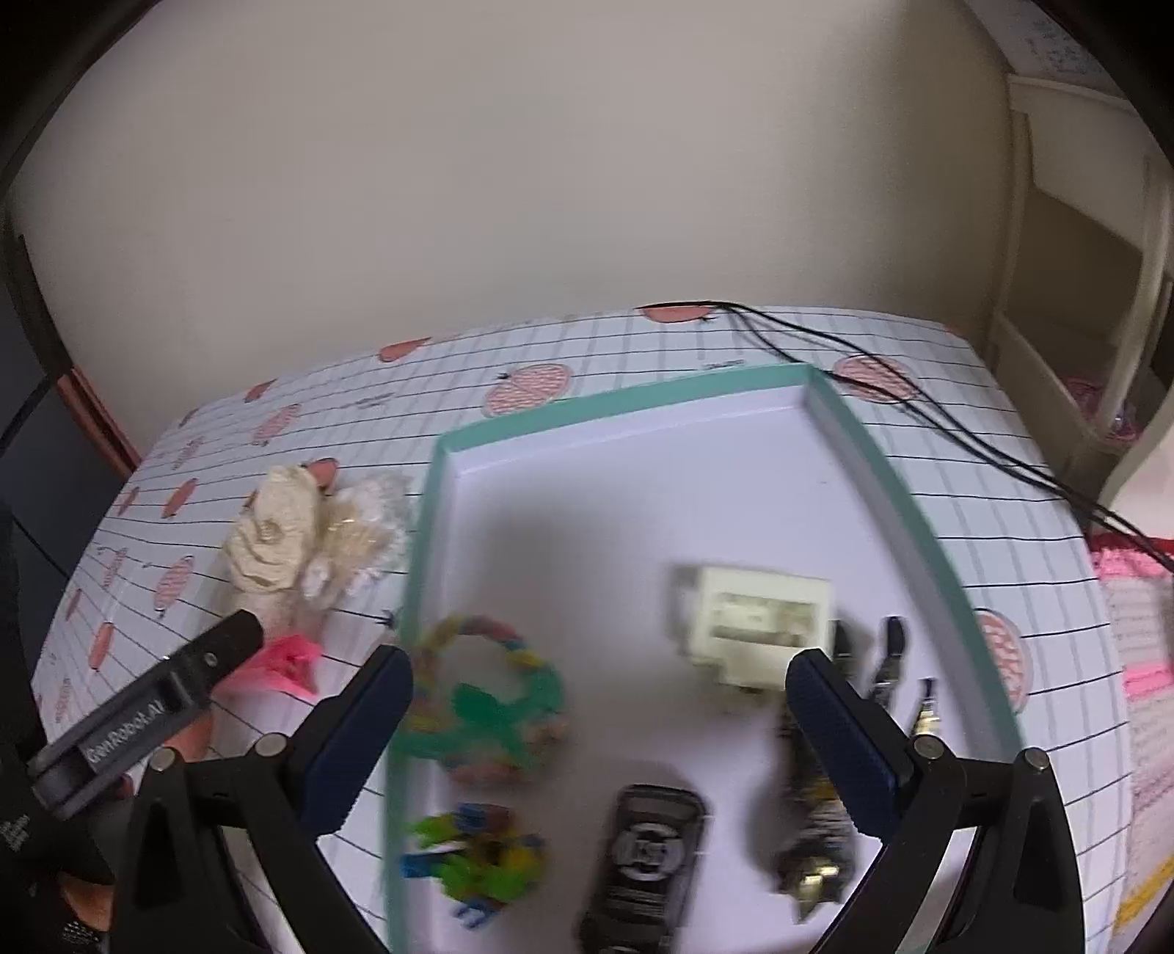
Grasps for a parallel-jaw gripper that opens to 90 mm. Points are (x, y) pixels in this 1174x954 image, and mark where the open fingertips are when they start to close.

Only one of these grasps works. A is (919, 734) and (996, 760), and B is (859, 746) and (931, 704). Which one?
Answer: B

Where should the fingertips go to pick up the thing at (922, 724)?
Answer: [[867, 714], [933, 730]]

